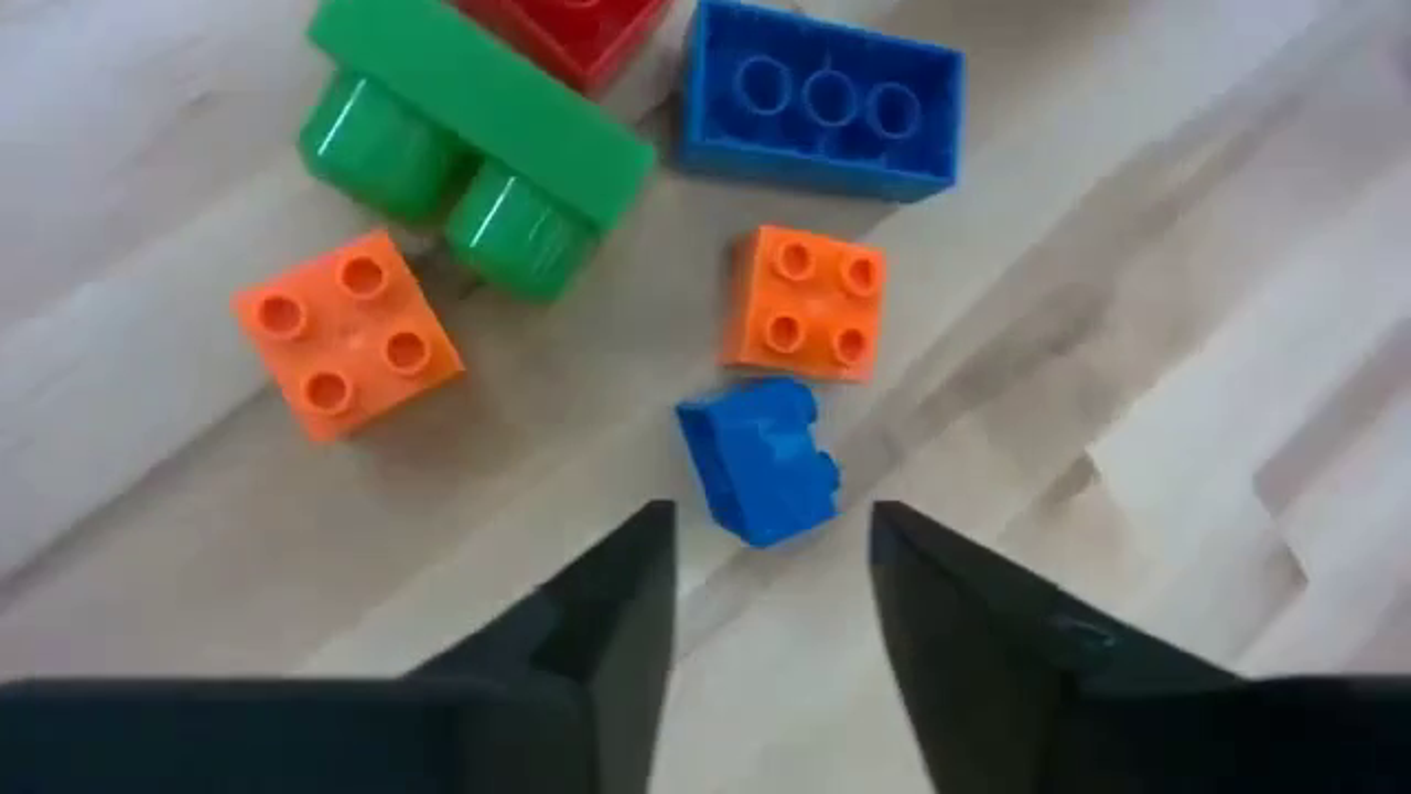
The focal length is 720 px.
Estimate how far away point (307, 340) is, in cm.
13.6
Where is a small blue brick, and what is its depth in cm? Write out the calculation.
Location: (759, 459)
Edges: (738, 385), (791, 539)
Size in pixels = √((791 - 738)² + (539 - 385)²) = 163 px
Actual size ≈ 3.5 cm
Distance = focal length × actual size / size in pixels = 720 × 3.5 / 163 = 15.5 cm
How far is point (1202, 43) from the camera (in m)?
0.215
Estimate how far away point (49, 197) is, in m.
0.141
